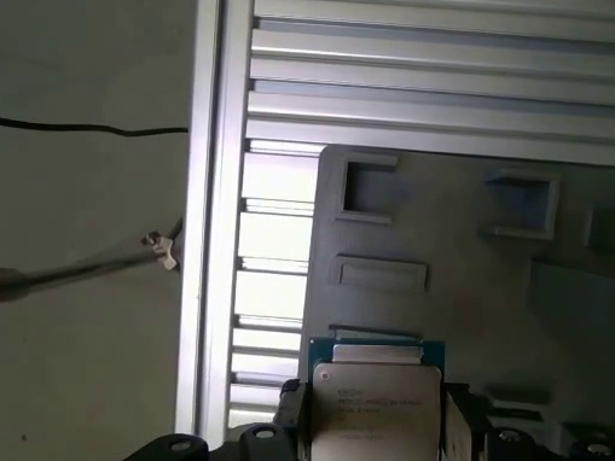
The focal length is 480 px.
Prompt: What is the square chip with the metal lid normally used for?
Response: It carries out a computer's instructions and calculations.

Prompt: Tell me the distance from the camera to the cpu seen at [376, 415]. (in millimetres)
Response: 152 mm

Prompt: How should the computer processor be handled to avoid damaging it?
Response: Hold it gently by its edges and avoid touching the contacts on its underside.

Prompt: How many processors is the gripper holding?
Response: The gripper is holding one processor.

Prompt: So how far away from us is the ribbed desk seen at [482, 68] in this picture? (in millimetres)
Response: 307 mm

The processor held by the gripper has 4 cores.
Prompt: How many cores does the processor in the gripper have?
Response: 4 cores

